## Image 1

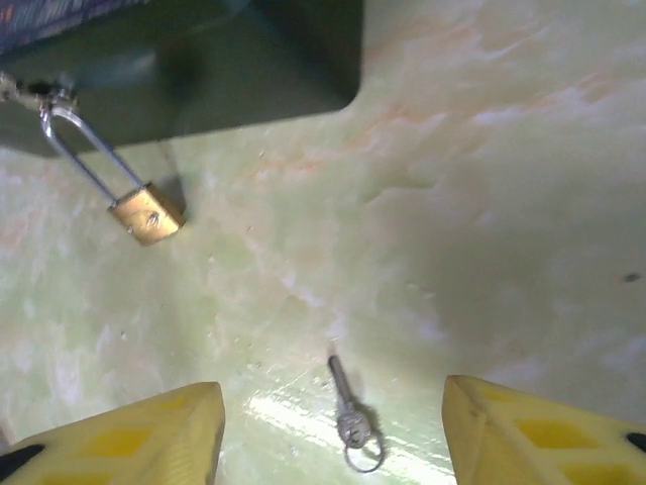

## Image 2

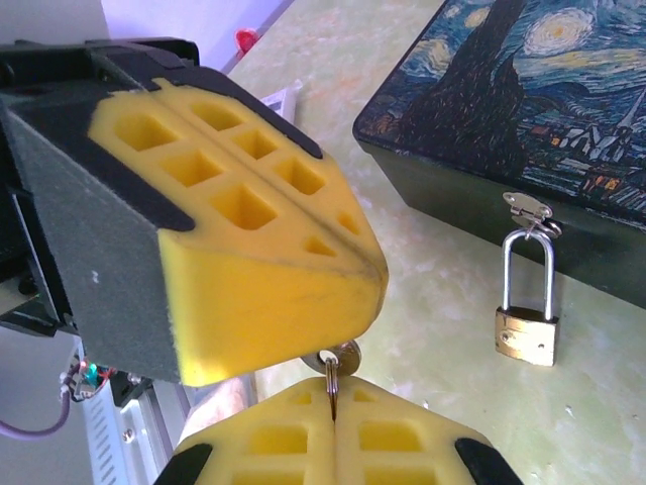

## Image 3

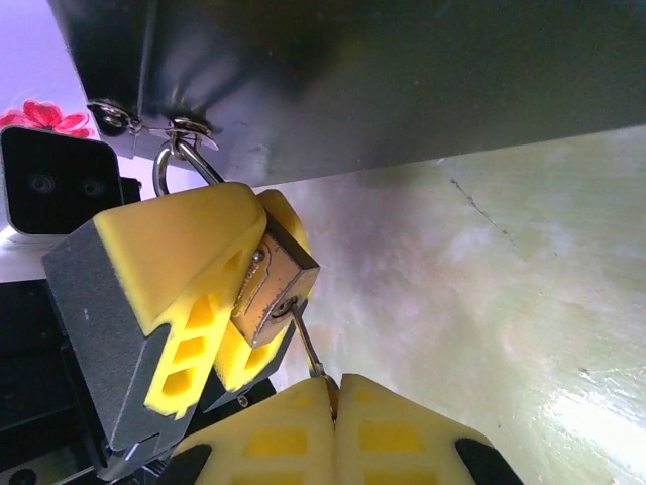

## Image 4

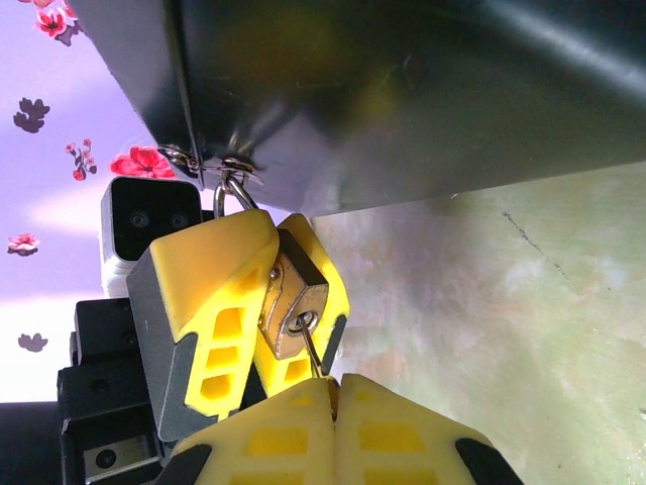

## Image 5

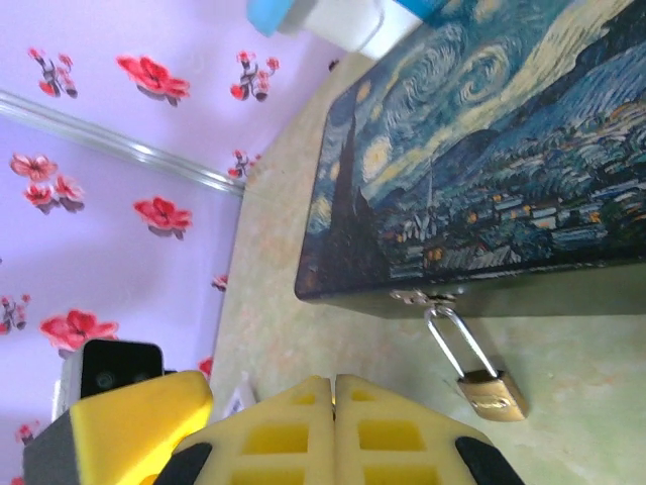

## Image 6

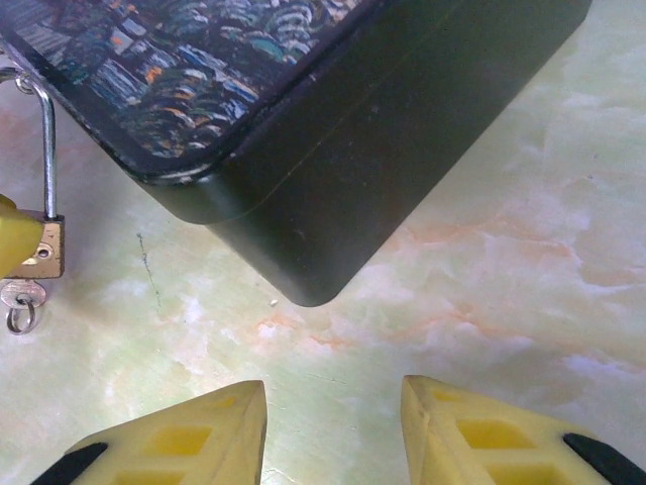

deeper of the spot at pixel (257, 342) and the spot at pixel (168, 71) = spot at pixel (257, 342)
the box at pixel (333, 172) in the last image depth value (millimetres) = 92
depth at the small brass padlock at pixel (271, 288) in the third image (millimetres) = 97
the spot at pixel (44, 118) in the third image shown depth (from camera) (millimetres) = 588
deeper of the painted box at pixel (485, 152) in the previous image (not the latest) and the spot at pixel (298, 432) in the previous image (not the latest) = painted box at pixel (485, 152) in the previous image (not the latest)
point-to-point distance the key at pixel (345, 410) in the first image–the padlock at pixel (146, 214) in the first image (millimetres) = 128
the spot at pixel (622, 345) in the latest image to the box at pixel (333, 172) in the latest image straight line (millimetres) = 96
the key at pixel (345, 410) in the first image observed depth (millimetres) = 153
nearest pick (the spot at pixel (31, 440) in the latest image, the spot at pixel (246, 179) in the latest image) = spot at pixel (246, 179) in the latest image
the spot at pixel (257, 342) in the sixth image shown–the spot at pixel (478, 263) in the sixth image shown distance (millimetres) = 81
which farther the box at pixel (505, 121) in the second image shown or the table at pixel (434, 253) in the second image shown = table
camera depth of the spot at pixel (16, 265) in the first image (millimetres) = 271
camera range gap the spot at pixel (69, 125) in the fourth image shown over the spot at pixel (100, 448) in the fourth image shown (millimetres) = 519
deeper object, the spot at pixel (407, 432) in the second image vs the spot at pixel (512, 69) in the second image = spot at pixel (512, 69) in the second image
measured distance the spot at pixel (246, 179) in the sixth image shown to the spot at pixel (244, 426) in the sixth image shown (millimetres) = 46
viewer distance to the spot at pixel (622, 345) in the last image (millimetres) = 111
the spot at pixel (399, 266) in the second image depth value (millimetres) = 285
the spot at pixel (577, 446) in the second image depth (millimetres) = 188
